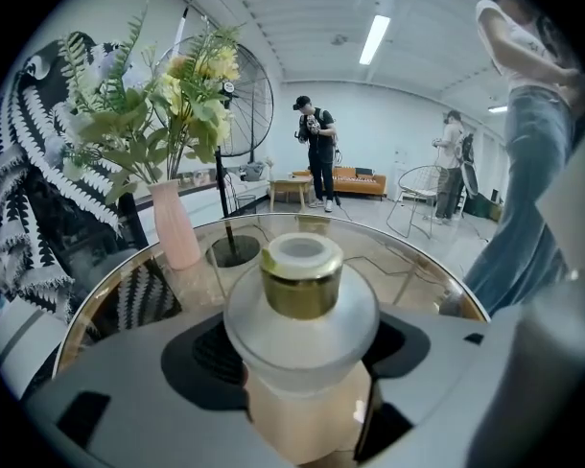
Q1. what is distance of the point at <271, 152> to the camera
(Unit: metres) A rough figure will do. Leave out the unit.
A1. 2.46

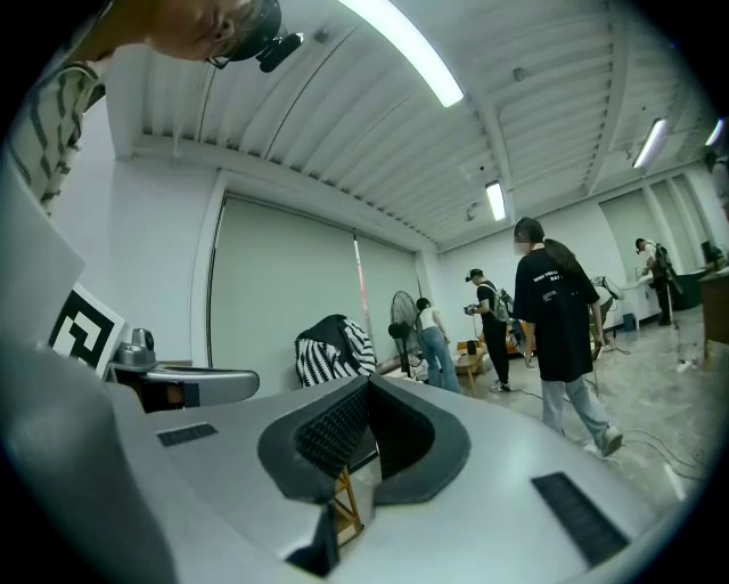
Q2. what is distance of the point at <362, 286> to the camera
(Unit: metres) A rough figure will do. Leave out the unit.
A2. 2.34

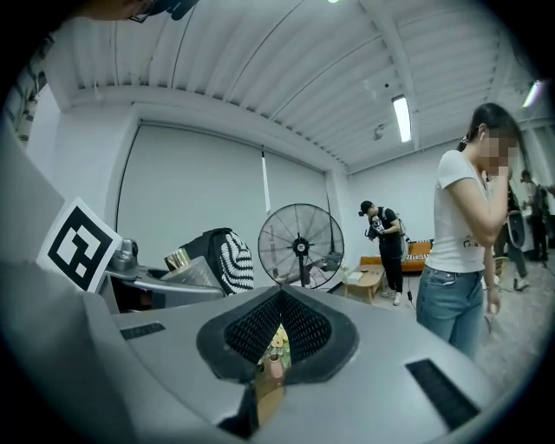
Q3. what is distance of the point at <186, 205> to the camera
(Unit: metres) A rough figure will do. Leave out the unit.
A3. 1.17

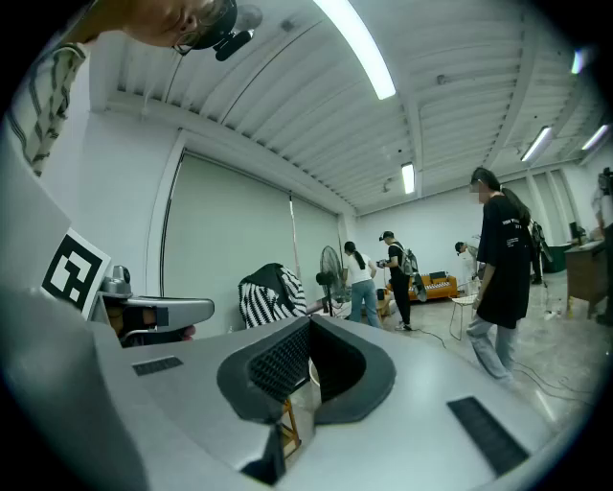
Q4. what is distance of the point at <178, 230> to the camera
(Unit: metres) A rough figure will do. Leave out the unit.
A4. 1.10

